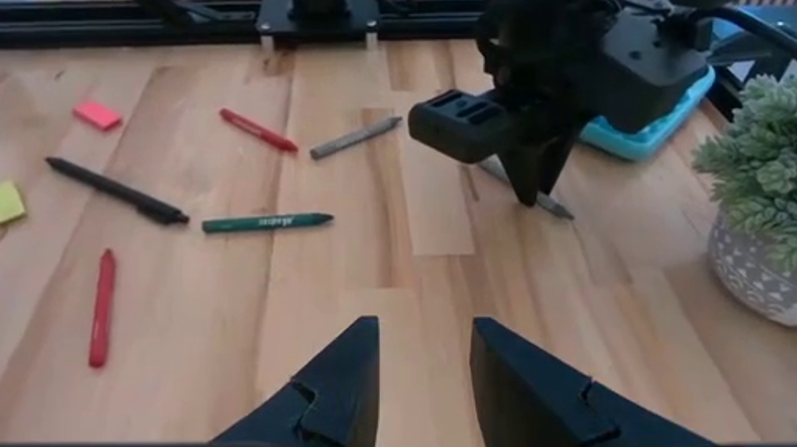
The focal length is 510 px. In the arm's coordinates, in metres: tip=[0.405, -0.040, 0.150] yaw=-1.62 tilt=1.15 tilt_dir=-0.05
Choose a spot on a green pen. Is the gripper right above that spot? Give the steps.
Green pen: pixel (300, 220)
Spot straight below the gripper: below the image
Gap right in the image ~ -0.066 m
Gap up in the image ~ 0.198 m
Image right, in the arm's axes = (cos(yaw), sin(yaw)) = (cos(-1.62), sin(-1.62)) = (-0.049, -0.999)
Image up, in the arm's axes = (-sin(yaw), cos(yaw)) = (0.999, -0.049)
Move = gap right * image right + gap up * image up = -0.066 * (-0.049, -0.999) + 0.198 * (0.999, -0.049) = (0.201, 0.056) m
Goal = tip + move = (0.405, -0.040) + (0.201, 0.056) = (0.606, 0.016) m
Distance to move = sqrt(0.201**2 + 0.056**2) = 0.209 m
Lined up (within 0.02 m)? 0.209 >= 0.02, so no
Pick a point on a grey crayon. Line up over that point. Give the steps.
Grey crayon: pixel (383, 126)
Spot straight below the gripper: below the image
Gap right in the image ~ -0.010 m
Gap up in the image ~ 0.313 m
Image right, in the arm's axes = (cos(yaw), sin(yaw)) = (cos(-1.62), sin(-1.62)) = (-0.049, -0.999)
Image up, in the arm's axes = (-sin(yaw), cos(yaw)) = (0.999, -0.049)
Move = gap right * image right + gap up * image up = -0.010 * (-0.049, -0.999) + 0.313 * (0.999, -0.049) = (0.313, -0.005) m
Goal = tip + move = (0.405, -0.040) + (0.313, -0.005) = (0.718, -0.045) m
Distance to move = sqrt(0.313**2 + (-0.005)**2) = 0.313 m
Already lined up (within 0.02 m)? 0.313 >= 0.02, so no
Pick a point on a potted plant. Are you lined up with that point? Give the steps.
Potted plant: pixel (796, 160)
Spot straight below the gripper: below the image
Gap right in the image ~ 0.185 m
Gap up in the image ~ 0.137 m
Image right, in the arm's axes = (cos(yaw), sin(yaw)) = (cos(-1.62), sin(-1.62)) = (-0.049, -0.999)
Image up, in the arm's axes = (-sin(yaw), cos(yaw)) = (0.999, -0.049)
Move = gap right * image right + gap up * image up = 0.185 * (-0.049, -0.999) + 0.137 * (0.999, -0.049) = (0.128, -0.192) m
Goal = tip + move = (0.405, -0.040) + (0.128, -0.192) = (0.533, -0.232) m
Distance to move = sqrt(0.128**2 + (-0.192)**2) = 0.231 m
Lined up (within 0.02 m)? 0.231 >= 0.02, so no
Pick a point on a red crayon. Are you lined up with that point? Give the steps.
Red crayon: pixel (234, 118)
Spot straight below the gripper: below the image
Gap right in the image ~ -0.137 m
Gap up in the image ~ 0.323 m
Image right, in the arm's axes = (cos(yaw), sin(yaw)) = (cos(-1.62), sin(-1.62)) = (-0.049, -0.999)
Image up, in the arm's axes = (-sin(yaw), cos(yaw)) = (0.999, -0.049)
Move = gap right * image right + gap up * image up = -0.137 * (-0.049, -0.999) + 0.323 * (0.999, -0.049) = (0.329, 0.121) m
Goal = tip + move = (0.405, -0.040) + (0.329, 0.121) = (0.734, 0.081) m
Distance to move = sqrt(0.329**2 + 0.121**2) = 0.351 m
Lined up (within 0.02 m)? 0.351 >= 0.02, so no
